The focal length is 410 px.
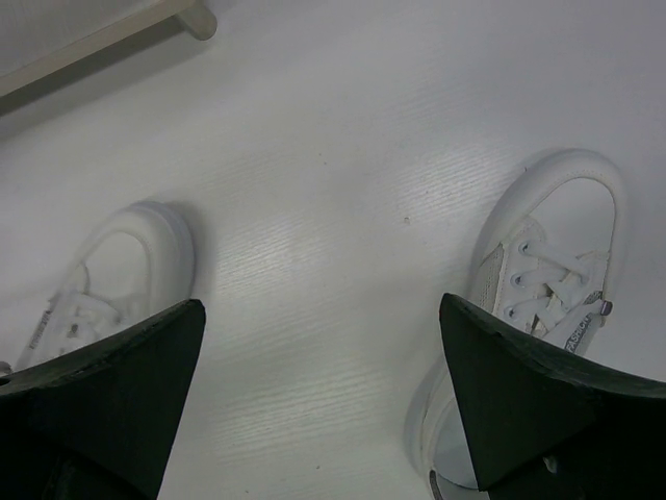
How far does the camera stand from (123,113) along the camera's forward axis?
0.34 metres

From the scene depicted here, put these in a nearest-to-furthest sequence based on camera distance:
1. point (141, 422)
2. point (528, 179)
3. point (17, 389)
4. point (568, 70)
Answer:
point (17, 389), point (141, 422), point (528, 179), point (568, 70)

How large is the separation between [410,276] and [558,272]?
10.1 cm

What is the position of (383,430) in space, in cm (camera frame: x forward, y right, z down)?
(30.8, 3.6, 13.3)

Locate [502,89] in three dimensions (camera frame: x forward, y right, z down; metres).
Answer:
(0.292, 0.120, -0.117)

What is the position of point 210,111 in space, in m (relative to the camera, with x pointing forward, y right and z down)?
(0.328, -0.100, -0.113)

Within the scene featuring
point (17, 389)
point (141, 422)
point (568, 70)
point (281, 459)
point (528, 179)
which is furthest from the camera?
point (281, 459)

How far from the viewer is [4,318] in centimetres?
36.0

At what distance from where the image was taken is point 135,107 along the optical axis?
0.34 metres

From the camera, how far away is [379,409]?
0.31 meters

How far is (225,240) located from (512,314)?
215mm

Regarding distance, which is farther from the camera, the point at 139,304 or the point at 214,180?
the point at 214,180

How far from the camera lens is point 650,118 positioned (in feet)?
0.91

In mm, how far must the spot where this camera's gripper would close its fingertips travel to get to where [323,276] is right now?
165

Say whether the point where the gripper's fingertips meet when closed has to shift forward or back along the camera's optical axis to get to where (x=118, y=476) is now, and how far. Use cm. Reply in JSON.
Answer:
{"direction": "back", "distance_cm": 5.9}

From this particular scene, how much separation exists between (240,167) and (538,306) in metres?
0.23

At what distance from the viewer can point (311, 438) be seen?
31.7cm

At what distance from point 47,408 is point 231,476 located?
303 mm

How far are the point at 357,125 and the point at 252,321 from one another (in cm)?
17.1

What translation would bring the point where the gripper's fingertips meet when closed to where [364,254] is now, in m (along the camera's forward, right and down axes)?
(0.160, 0.027, -0.018)

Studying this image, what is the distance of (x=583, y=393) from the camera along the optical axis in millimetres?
64

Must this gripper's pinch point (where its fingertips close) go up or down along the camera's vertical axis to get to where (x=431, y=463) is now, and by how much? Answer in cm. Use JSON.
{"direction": "down", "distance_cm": 9.9}

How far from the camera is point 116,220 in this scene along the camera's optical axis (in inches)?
12.38

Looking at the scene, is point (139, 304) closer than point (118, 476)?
No

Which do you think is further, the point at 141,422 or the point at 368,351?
the point at 368,351

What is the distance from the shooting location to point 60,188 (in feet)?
1.15

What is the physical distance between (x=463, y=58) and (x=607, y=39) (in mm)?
96
